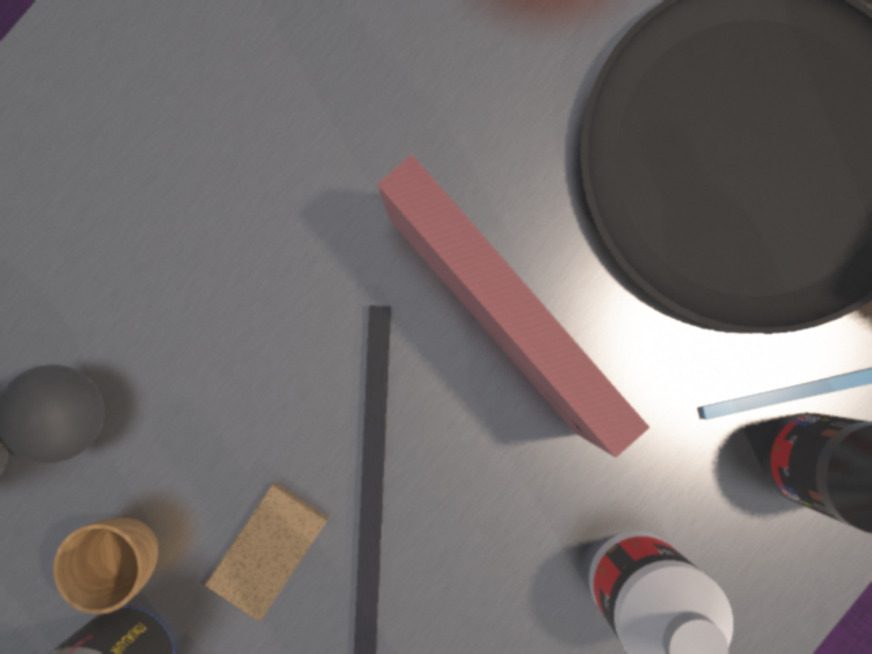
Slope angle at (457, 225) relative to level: 0 degrees
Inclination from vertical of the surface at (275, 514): 90 degrees
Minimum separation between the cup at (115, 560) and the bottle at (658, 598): 28 centimeters
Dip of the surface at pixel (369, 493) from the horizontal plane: 0 degrees
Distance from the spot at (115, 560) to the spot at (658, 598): 35 centimeters
